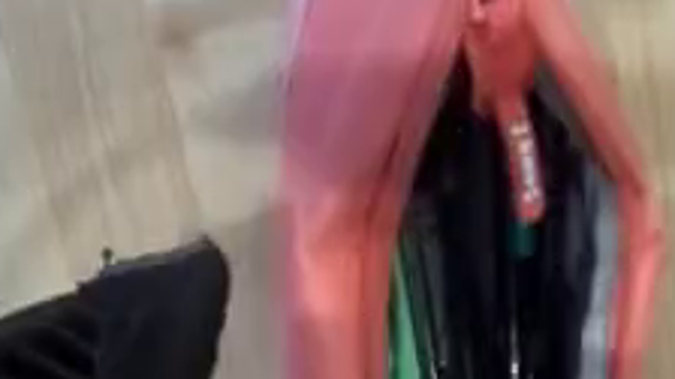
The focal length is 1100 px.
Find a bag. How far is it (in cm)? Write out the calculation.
Position in the image: (471, 221)
Opposite edges: (280, 220), (654, 209)
Span in the image = √((654 - 280)² + (220 - 209)²) = 374 px
True span ≈ 10.6 cm
Depth = focal length × true span / span in the image = 1100 × 10.6 / 374 = 31.2 cm
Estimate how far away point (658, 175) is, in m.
0.378
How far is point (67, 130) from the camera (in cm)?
35.1
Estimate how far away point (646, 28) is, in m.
0.369
